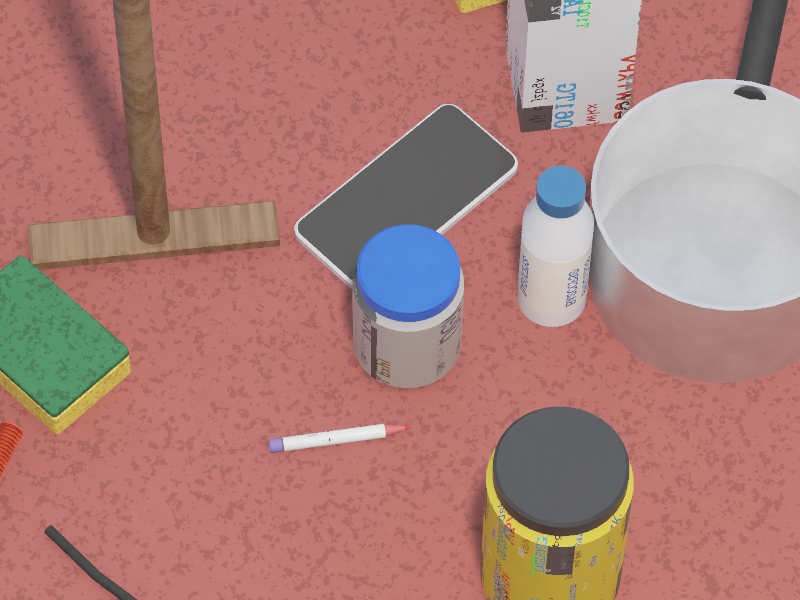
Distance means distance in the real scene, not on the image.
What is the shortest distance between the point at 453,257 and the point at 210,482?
207 mm

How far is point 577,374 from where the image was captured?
225.4cm

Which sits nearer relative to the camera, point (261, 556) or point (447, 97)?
point (261, 556)

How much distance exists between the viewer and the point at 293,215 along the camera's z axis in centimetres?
231.2

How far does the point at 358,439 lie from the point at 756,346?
0.834ft

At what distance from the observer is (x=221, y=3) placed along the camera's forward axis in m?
2.397

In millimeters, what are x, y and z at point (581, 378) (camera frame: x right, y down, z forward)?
(115, 50, 2253)

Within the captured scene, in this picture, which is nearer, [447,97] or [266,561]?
[266,561]

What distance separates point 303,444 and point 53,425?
0.512 ft

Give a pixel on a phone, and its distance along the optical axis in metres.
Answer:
[408, 188], 2.314 metres

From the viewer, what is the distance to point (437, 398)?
2.244m

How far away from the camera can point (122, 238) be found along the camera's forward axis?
2.288 metres

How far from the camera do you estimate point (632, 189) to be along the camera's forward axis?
2.320m

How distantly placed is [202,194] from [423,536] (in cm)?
28.6

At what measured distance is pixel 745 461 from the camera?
7.295ft

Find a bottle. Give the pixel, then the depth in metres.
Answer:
(555,249), 2.191 metres

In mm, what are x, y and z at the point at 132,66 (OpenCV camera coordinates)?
(-158, -138, 2112)

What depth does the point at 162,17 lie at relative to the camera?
2.391 m
